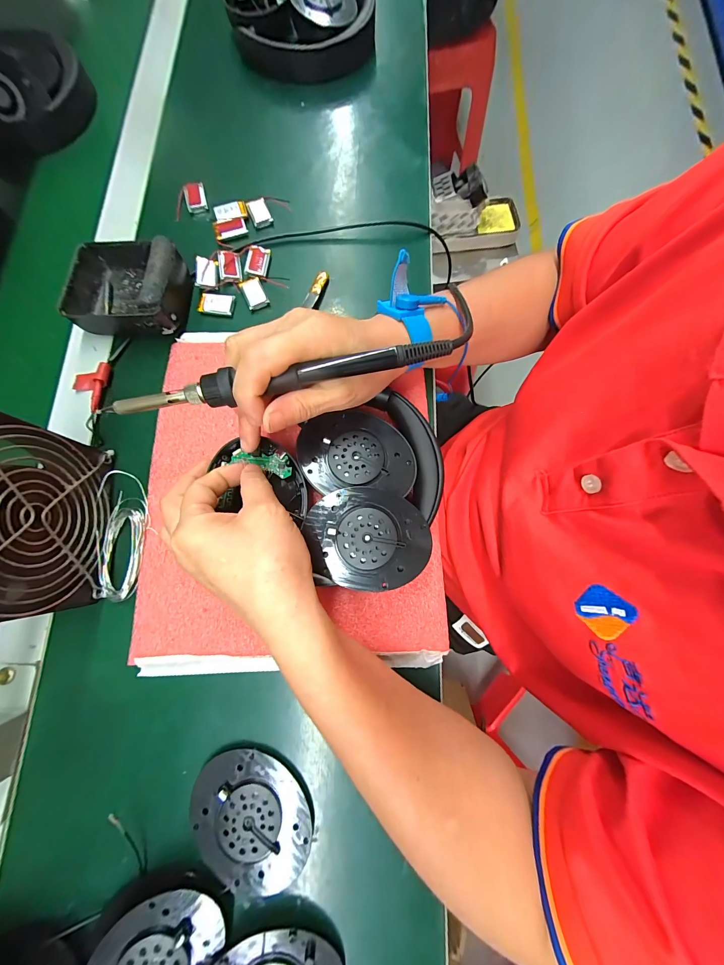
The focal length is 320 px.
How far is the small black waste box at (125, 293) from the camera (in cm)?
28.0
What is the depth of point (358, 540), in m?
0.216
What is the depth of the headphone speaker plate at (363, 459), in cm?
23.6
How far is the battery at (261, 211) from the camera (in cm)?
32.4
